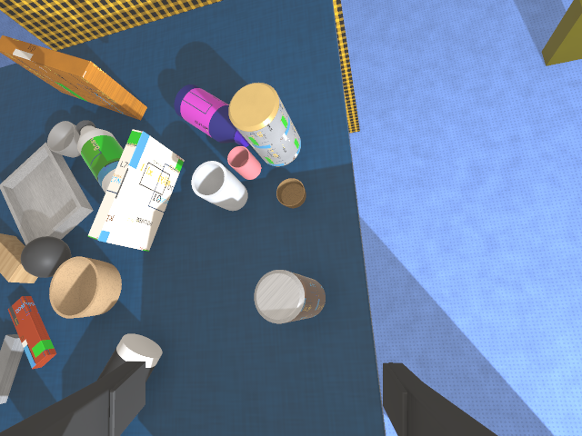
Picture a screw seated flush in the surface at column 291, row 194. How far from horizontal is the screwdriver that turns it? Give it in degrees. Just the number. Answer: 90
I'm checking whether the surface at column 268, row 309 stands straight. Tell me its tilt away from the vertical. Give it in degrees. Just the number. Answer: 90
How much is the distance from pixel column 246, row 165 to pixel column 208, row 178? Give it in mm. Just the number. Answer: 58
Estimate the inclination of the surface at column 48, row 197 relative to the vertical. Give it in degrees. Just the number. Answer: 90
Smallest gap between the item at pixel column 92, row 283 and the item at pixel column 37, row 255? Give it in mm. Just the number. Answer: 16
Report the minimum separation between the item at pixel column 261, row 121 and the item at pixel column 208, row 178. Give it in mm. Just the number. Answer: 46
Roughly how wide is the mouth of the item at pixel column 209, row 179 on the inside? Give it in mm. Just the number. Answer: 44
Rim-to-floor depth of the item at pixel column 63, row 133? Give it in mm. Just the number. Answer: 29
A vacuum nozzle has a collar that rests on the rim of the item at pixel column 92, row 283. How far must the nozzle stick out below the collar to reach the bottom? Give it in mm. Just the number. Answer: 46
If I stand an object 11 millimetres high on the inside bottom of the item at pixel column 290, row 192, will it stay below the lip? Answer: Yep.
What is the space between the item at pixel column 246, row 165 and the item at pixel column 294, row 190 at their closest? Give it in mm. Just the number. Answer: 47
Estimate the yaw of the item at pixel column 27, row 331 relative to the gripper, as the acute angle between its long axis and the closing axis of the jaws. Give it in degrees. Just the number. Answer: 50
